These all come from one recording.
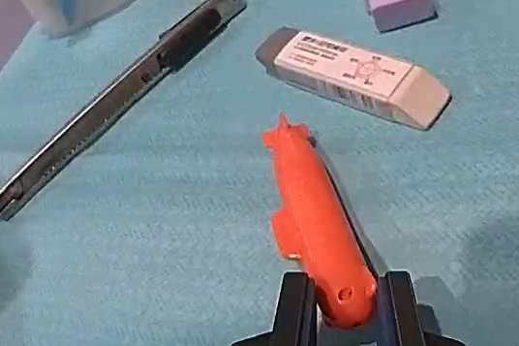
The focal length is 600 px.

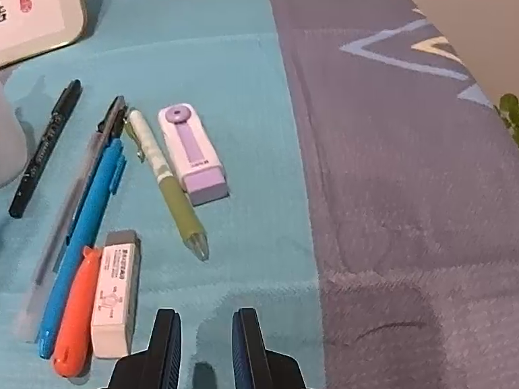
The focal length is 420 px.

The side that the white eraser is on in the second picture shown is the left.
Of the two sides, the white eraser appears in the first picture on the right.
